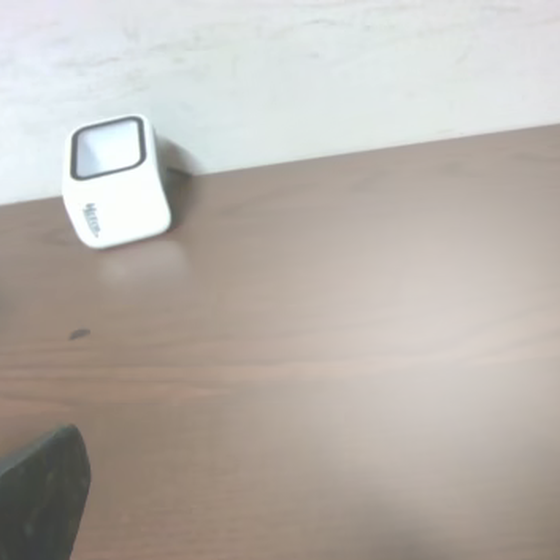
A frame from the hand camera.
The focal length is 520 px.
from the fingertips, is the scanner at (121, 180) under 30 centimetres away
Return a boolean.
False

